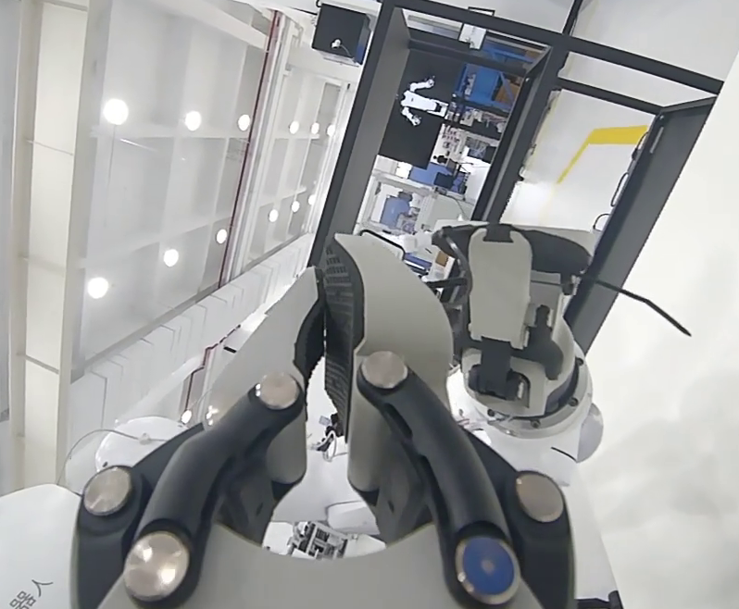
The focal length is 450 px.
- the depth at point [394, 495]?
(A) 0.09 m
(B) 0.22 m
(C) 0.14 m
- (A) 0.09 m
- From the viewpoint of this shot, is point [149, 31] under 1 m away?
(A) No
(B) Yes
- (A) No
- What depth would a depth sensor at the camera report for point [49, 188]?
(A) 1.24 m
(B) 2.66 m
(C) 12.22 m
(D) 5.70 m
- (B) 2.66 m
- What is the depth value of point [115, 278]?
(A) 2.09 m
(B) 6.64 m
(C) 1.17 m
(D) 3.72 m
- (D) 3.72 m
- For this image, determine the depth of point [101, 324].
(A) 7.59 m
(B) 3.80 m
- (B) 3.80 m
